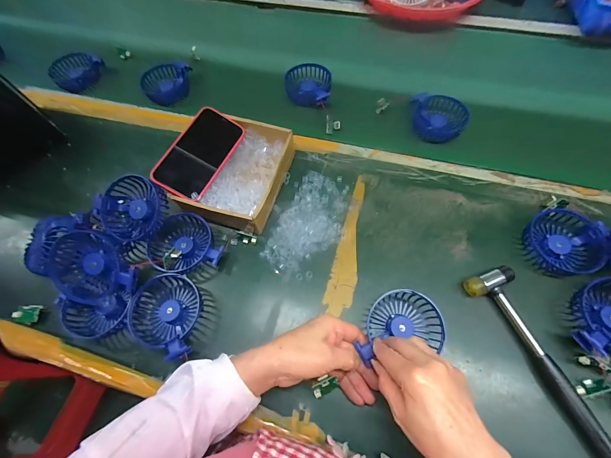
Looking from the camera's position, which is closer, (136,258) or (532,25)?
(136,258)

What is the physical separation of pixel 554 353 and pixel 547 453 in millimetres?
106

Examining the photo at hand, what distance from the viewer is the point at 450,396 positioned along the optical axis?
0.250 m

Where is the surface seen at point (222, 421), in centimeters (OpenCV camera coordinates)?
(-8.3, 19.3, 28.8)

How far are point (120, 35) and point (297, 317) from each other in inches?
27.86

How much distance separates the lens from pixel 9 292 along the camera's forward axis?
613 mm

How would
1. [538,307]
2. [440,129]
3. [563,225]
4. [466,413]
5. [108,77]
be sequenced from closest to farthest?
[466,413]
[538,307]
[563,225]
[440,129]
[108,77]

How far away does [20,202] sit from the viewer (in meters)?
0.531

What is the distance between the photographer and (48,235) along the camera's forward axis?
0.395m

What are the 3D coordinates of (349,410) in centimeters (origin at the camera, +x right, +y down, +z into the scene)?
(5.3, 21.8, 34.4)

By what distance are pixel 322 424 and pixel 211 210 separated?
1.000ft

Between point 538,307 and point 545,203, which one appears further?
point 545,203

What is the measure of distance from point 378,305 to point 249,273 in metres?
0.184

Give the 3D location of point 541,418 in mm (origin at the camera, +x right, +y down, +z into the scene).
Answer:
(268, 216, 326)

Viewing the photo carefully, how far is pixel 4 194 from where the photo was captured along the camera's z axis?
0.501 meters

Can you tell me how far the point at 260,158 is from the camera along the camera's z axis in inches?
18.75

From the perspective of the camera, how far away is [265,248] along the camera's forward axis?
1.394 ft

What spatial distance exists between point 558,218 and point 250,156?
46.9cm

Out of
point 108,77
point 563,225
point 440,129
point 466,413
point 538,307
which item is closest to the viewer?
point 466,413

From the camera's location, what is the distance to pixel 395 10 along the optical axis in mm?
639

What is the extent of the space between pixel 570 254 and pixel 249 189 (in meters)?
0.464

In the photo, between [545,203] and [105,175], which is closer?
[545,203]

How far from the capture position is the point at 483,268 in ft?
1.287
